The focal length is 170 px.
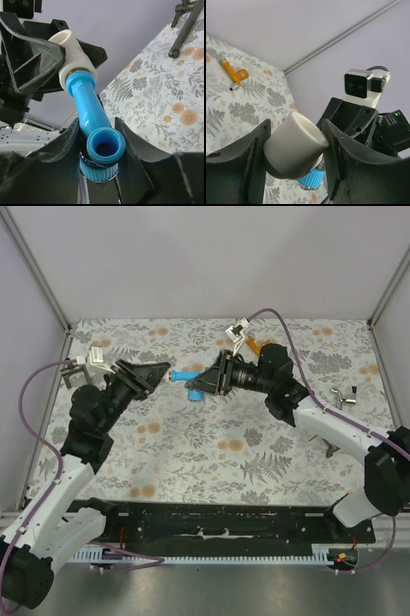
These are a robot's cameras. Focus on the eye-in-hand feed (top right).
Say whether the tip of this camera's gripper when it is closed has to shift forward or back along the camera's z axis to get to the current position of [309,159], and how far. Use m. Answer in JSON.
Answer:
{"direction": "back", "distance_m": 0.046}

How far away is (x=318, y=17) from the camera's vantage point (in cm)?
72.3

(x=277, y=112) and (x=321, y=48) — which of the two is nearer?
(x=277, y=112)

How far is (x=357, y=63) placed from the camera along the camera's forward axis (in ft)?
2.842

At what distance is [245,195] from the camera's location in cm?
7.2

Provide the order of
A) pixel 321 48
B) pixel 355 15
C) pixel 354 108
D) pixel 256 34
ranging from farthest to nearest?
pixel 321 48 → pixel 355 15 → pixel 256 34 → pixel 354 108

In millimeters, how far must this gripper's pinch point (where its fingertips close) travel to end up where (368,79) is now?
164

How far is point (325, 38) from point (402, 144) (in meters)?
0.720

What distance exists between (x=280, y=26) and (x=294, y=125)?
2.210 ft

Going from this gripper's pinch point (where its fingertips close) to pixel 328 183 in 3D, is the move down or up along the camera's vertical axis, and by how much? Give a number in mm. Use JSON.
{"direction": "down", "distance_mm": 35}

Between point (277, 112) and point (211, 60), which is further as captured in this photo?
point (277, 112)

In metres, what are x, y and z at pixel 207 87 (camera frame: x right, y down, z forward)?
(-0.294, -0.043, 0.469)

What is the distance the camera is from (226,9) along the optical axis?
523 millimetres

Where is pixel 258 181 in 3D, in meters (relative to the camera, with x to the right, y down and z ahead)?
(-0.029, 0.046, 0.094)

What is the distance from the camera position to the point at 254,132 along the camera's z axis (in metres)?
0.109

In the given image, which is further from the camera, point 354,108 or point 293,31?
point 293,31

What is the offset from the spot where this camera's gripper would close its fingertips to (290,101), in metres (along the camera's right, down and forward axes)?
(-0.084, -0.021, 0.751)

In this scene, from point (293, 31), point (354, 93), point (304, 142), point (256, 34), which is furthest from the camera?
point (293, 31)

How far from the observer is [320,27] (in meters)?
0.792

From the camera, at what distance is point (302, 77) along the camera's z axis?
986 millimetres

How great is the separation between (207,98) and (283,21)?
0.420m

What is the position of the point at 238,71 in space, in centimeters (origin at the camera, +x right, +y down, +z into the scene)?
(-25.3, -10.8, 58.7)

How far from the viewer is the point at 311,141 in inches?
3.92

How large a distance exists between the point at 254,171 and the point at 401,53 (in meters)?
0.882

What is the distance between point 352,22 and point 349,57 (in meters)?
0.175

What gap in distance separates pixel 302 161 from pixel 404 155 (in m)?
0.788

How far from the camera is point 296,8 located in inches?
24.95
